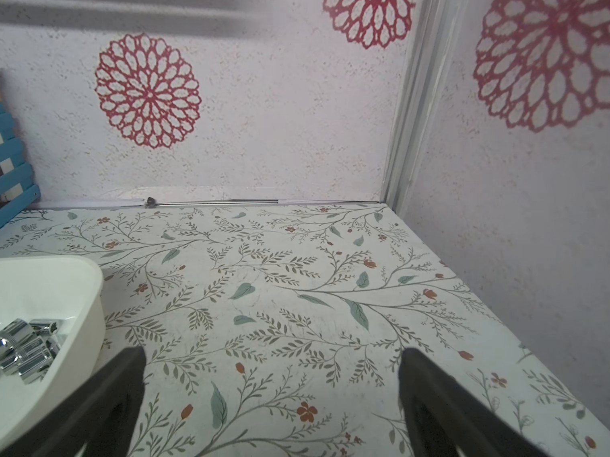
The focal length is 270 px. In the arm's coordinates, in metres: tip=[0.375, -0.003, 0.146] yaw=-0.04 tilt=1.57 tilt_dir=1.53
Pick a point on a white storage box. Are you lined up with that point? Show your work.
White storage box: pixel (11, 262)
Where the gripper would land if it went straight down: below the image
Error right in the image: about -0.238 m
Error up in the image: about 0.140 m
Image right, in the arm's axes = (cos(yaw), sin(yaw)) = (cos(-0.04), sin(-0.04)) = (0.999, -0.040)
Image up, in the arm's axes = (-sin(yaw), cos(yaw)) = (0.040, 0.999)
Move = error right * image right + error up * image up = -0.238 * (0.999, -0.040) + 0.140 * (0.040, 0.999) = (-0.232, 0.149) m
New position = tip + move = (0.375, -0.003) + (-0.232, 0.149) = (0.143, 0.146) m
Distance to move = sqrt((-0.232)^2 + 0.149^2) = 0.276 m
Lined up (within 0.02 m)? 0.276 >= 0.02, so no
